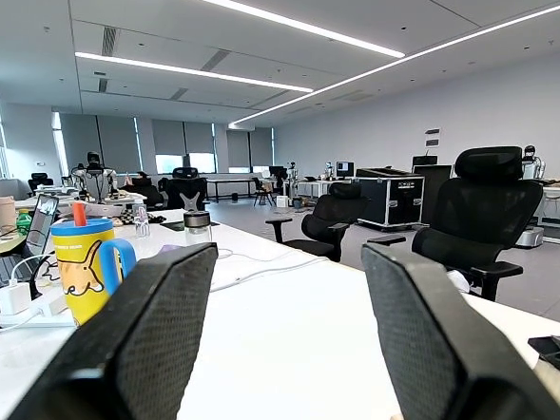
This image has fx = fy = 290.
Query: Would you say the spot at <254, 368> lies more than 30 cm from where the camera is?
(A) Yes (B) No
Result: (A) Yes
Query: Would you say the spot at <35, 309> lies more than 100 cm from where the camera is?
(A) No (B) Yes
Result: (A) No
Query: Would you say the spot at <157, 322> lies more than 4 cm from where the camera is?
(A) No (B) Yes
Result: (B) Yes
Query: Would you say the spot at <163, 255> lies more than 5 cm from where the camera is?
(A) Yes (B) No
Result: (A) Yes
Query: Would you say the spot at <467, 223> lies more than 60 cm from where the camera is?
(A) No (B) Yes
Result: (B) Yes
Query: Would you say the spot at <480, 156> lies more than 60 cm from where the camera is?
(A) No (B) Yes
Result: (B) Yes
